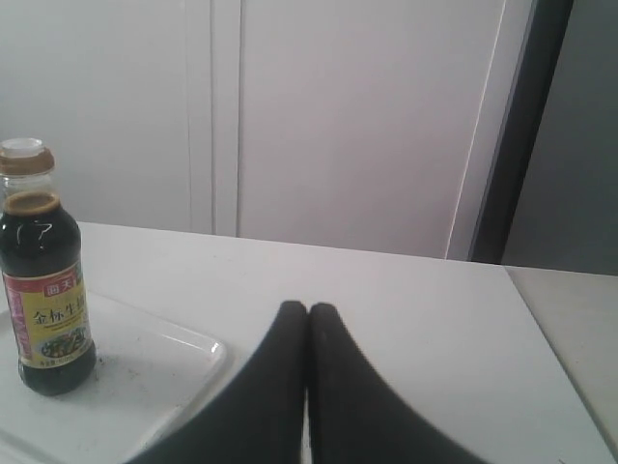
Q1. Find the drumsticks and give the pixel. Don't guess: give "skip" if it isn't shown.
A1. skip

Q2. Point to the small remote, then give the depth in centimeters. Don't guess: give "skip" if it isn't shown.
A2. skip

Q3. How much extra depth does point (x=259, y=30) have over point (x=537, y=346)? (Unit: centimeters) Roughly is fine.
A3. ~51 centimetres.

Q4. Find a bottle. Give the pixel, then the depth in centimeters. Don't guess: give "skip" if it isn't shown.
A4. (x=44, y=272), 40 centimetres

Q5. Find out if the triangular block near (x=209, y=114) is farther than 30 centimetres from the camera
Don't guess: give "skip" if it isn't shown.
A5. skip

Q6. Estimate depth: the tray near (x=163, y=373). (Unit: centimeters) Roughly is fine. Don't guess: give "skip" if it isn't shown.
A6. ~48 centimetres.

